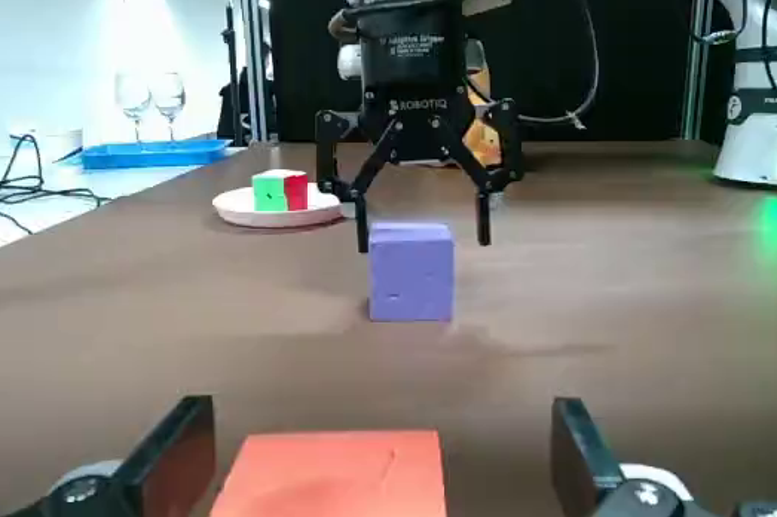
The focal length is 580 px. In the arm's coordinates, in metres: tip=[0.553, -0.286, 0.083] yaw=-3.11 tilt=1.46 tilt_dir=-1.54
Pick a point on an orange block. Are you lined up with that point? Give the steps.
Orange block: pixel (327, 495)
Where the gripper would land if lowered straight down: (390, 482)
Error right in the image ≈ -0.017 m
Error up in the image ≈ -0.004 m
Image right, in the arm's axes = (cos(yaw), sin(yaw)) = (cos(-3.11), sin(-3.11)) = (-1.000, -0.032)
Image up, in the arm's axes = (-sin(yaw), cos(yaw)) = (0.032, -1.000)
Move = error right * image right + error up * image up = -0.017 * (-1.000, -0.032) + (-0.004) * (0.032, -1.000) = (0.017, 0.005) m
New position = tip + move = (0.553, -0.286) + (0.017, 0.005) = (0.570, -0.281) m
Length of the move = sqrt(0.017^2 + 0.005^2) = 0.018 m
Lined up (within 0.02 m)? 0.018 < 0.02, so yes
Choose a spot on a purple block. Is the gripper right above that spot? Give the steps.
Purple block: pixel (412, 274)
Where the gripper would land if lowered straight down: (390, 482)
Error right in the image ≈ 0.000 m
Error up in the image ≈ 0.250 m
Image right, in the arm's axes = (cos(yaw), sin(yaw)) = (cos(-3.11), sin(-3.11)) = (-1.000, -0.032)
Image up, in the arm's axes = (-sin(yaw), cos(yaw)) = (0.032, -1.000)
Move = error right * image right + error up * image up = 0.000 * (-1.000, -0.032) + 0.250 * (0.032, -1.000) = (0.008, -0.250) m
New position = tip + move = (0.553, -0.286) + (0.008, -0.250) = (0.561, -0.536) m
Length of the move = sqrt(0.008^2 + (-0.250)^2) = 0.250 m
Lined up (within 0.02 m)? 0.250 >= 0.02, so no
